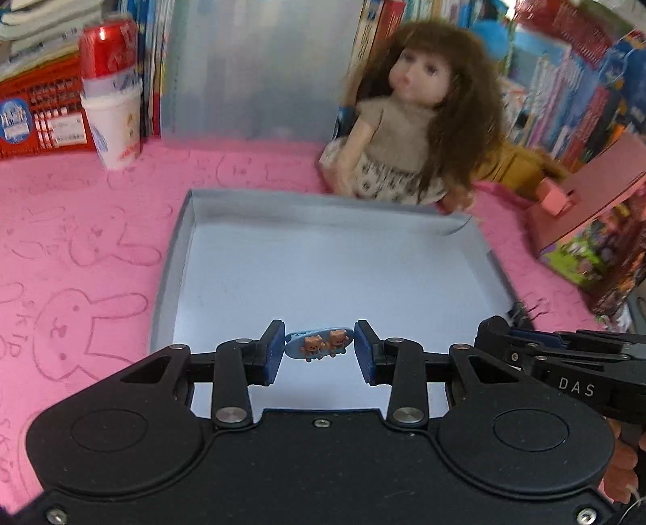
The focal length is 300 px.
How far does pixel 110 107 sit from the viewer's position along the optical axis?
232mm

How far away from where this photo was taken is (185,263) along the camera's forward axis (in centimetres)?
22.8

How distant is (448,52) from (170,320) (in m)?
0.34

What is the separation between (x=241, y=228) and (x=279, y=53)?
0.750 feet

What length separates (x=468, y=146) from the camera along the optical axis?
29.1 cm

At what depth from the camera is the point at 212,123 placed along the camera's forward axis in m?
0.35

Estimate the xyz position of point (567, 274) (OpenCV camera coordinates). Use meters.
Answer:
(0.376, 0.031, 0.347)

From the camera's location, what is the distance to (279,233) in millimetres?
273

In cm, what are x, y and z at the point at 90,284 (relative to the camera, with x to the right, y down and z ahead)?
(-19.0, 2.4, 19.3)

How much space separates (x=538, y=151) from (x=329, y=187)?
1.495 feet

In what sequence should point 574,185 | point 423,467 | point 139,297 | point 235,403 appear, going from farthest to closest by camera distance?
point 574,185 > point 139,297 > point 235,403 > point 423,467

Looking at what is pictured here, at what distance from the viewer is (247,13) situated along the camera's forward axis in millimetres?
266

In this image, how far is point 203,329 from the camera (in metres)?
0.20

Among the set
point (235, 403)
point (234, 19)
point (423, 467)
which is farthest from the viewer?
point (234, 19)

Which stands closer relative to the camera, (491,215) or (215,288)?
(215,288)

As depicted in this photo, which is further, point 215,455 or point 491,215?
point 491,215

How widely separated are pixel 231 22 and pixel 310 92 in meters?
0.14

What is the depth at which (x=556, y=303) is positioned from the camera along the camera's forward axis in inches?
12.22

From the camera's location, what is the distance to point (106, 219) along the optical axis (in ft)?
0.79

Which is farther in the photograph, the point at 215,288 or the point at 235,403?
the point at 215,288

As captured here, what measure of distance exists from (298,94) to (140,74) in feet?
0.68

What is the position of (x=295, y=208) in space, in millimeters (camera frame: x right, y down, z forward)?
(-24, -43, 277)

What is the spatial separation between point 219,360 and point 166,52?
36.9 centimetres
